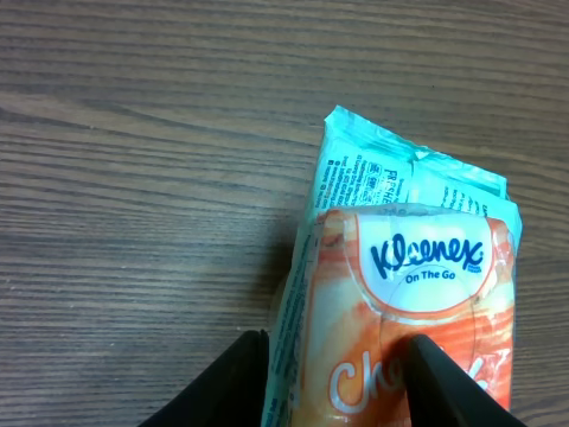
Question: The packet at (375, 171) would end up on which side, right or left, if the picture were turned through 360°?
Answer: right

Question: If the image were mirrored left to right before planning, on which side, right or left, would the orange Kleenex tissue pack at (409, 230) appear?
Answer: left

